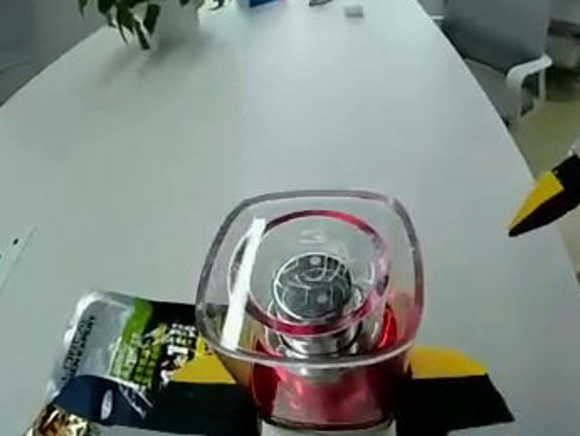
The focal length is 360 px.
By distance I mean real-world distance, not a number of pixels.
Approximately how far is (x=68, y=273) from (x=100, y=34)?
114.2 cm

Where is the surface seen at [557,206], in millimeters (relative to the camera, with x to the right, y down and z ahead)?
(168, -3, 178)

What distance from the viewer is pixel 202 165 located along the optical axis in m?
0.39

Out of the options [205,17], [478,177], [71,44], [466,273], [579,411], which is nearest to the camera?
[579,411]

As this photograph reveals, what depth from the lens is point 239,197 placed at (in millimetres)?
348

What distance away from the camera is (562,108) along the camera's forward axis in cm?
160.2

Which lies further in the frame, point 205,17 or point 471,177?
point 205,17

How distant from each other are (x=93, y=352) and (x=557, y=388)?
13.73 inches

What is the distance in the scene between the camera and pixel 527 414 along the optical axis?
17.0 cm

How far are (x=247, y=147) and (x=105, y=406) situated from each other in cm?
30.9

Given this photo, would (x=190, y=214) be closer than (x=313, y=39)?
Yes

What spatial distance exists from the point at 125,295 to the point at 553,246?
376 mm

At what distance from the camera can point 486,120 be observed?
0.38 m

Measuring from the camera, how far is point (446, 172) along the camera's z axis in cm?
33.1

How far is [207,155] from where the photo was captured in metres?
0.41

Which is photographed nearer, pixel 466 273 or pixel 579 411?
pixel 579 411

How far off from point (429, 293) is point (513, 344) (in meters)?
0.08

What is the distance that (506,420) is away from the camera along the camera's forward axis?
61mm

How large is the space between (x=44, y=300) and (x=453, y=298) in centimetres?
37.2

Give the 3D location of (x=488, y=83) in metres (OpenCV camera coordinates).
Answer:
(0.705, -0.469, 1.056)

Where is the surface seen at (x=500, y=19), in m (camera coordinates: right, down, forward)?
(0.765, -0.713, 0.981)

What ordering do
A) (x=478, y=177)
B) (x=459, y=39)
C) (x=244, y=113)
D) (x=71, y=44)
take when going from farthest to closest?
(x=71, y=44), (x=459, y=39), (x=244, y=113), (x=478, y=177)

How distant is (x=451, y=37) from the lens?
3.943 ft
